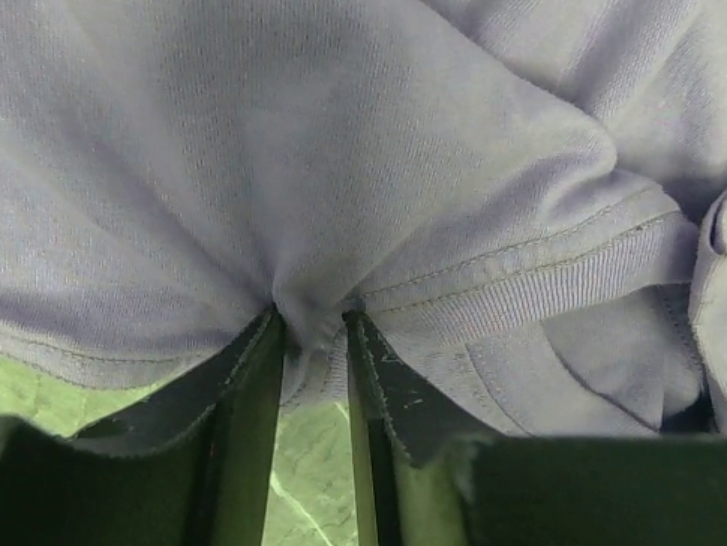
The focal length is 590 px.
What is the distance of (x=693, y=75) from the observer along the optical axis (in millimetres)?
145

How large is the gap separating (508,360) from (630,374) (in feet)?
0.137

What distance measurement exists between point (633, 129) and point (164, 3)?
11.5 cm

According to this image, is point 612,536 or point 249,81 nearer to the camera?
point 612,536

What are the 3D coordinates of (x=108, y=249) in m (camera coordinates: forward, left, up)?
(0.134, 0.060, 0.005)

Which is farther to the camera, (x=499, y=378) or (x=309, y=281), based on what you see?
(x=499, y=378)

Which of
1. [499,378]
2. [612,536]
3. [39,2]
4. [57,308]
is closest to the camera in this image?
[612,536]

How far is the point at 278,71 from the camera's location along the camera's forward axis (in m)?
0.123

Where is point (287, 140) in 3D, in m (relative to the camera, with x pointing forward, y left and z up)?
(0.130, 0.017, 0.030)

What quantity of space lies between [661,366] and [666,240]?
0.046m

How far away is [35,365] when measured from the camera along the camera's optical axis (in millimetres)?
138

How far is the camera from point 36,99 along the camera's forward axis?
11.7 cm

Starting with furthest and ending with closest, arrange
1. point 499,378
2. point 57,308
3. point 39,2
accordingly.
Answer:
point 499,378 → point 57,308 → point 39,2

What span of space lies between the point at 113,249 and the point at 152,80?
41 mm

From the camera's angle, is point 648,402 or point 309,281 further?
point 648,402

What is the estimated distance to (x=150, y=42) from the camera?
0.117 meters

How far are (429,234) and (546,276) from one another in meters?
0.030

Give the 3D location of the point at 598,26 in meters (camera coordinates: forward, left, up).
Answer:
(0.135, -0.054, 0.057)

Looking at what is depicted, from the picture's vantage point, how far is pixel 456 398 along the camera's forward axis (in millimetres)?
166

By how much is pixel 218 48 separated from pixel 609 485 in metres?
0.113

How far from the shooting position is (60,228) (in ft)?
0.425

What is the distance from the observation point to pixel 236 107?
0.126 metres

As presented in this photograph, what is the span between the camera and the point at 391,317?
15.2 centimetres
